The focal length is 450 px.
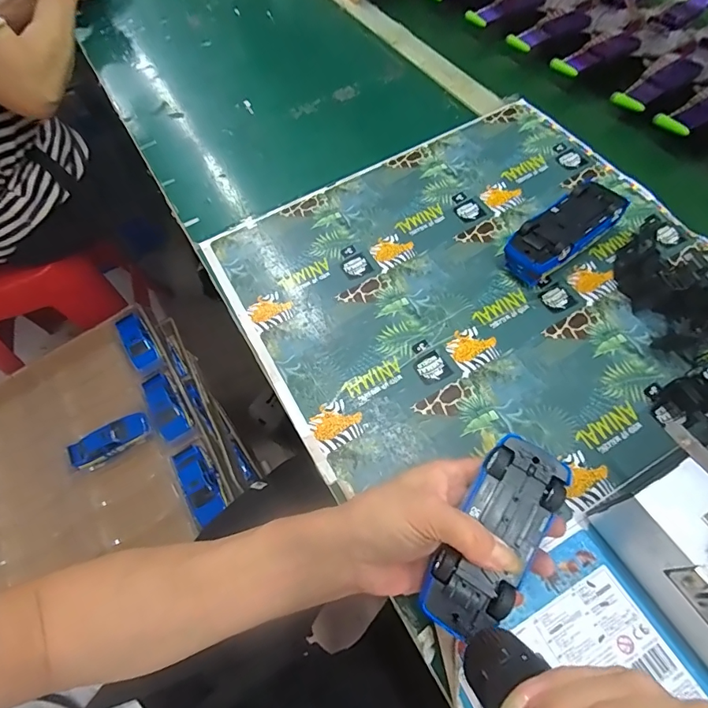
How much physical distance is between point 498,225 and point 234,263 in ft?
0.960

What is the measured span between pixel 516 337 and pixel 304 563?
0.273 m

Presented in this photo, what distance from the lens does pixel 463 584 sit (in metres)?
0.282

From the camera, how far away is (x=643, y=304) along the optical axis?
1.368ft

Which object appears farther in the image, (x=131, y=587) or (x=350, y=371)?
(x=350, y=371)

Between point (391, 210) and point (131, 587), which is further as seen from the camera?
point (391, 210)

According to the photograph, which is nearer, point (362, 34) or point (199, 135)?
point (199, 135)

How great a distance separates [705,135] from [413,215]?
0.357m

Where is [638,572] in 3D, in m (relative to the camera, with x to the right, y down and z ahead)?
(0.202, 0.156, 0.319)

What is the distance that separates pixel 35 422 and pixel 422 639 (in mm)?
832

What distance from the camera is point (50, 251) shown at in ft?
2.789

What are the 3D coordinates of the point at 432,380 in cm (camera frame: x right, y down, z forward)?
(7.2, 2.4, 40.9)

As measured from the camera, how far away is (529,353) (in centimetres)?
41.4

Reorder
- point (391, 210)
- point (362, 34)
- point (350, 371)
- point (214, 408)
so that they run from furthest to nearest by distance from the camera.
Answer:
point (214, 408) → point (362, 34) → point (391, 210) → point (350, 371)

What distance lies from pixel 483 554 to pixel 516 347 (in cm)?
20.6

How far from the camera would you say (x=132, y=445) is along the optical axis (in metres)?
0.762

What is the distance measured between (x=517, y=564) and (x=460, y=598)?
0.042m

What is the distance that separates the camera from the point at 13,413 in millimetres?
853

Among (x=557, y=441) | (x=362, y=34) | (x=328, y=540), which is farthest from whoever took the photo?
(x=362, y=34)

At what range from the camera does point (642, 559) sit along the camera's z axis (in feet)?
1.046

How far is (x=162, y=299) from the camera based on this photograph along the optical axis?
4.627ft

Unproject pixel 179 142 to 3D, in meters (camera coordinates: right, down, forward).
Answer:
(-0.235, -0.285, 0.604)

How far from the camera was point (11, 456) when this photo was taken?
2.644 feet
